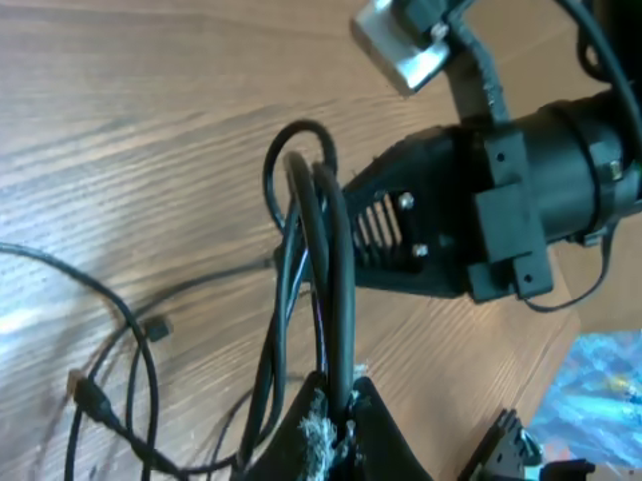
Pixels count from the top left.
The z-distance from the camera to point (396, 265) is 182 mm.
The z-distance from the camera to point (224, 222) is 399 mm.
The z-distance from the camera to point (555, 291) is 847 mm.
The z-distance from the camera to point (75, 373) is 297 mm.
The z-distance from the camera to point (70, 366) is 296 mm.
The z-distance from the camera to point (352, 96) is 567 mm.
